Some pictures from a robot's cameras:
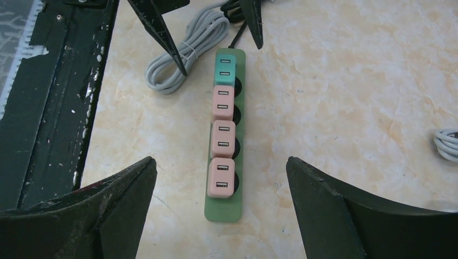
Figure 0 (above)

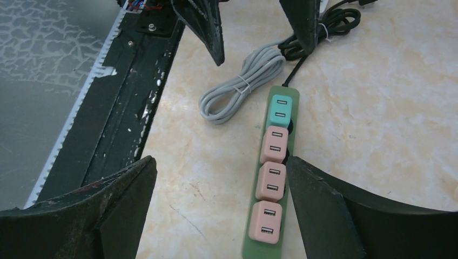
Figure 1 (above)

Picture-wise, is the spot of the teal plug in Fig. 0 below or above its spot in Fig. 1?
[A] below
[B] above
[B] above
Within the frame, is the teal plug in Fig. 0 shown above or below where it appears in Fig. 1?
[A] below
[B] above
[B] above
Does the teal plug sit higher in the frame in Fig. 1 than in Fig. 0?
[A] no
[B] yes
[A] no
